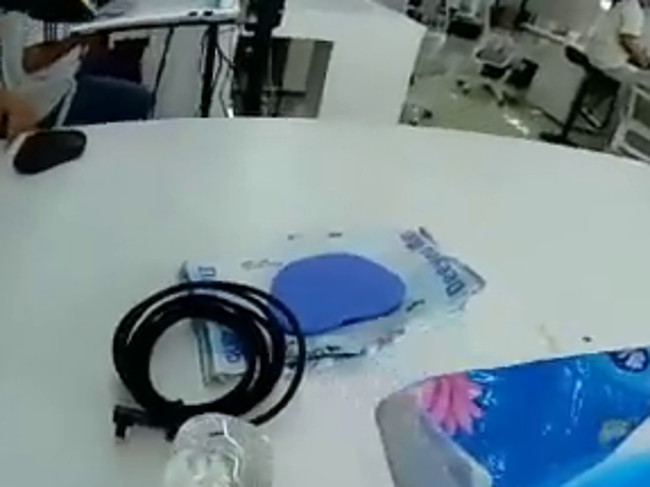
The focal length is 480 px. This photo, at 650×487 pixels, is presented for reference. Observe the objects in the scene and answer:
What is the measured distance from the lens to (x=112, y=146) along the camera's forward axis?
58.2cm

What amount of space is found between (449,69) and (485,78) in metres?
0.382

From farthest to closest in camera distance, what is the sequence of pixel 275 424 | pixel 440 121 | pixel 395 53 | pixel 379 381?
pixel 440 121
pixel 395 53
pixel 379 381
pixel 275 424

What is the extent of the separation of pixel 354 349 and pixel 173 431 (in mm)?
138

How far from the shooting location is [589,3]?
4.206 meters

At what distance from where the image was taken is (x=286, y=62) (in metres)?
2.419

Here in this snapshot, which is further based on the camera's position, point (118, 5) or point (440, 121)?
point (440, 121)

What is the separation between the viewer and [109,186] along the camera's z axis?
49.7 cm

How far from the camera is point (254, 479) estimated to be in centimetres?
20.1

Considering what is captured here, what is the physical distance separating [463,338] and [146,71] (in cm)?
187.9

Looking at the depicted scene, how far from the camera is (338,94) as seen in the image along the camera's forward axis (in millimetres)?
2162

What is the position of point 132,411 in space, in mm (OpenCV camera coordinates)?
(-119, 90, 256)

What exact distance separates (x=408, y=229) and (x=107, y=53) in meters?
1.713

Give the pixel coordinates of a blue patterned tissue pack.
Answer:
(592, 436)

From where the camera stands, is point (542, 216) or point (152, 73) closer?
point (542, 216)

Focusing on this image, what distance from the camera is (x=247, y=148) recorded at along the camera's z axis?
1.985 feet

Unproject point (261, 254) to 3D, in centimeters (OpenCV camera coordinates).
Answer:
(-5.6, 0.9, 42.1)

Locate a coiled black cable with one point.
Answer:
[207,349]

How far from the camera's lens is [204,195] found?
496 millimetres
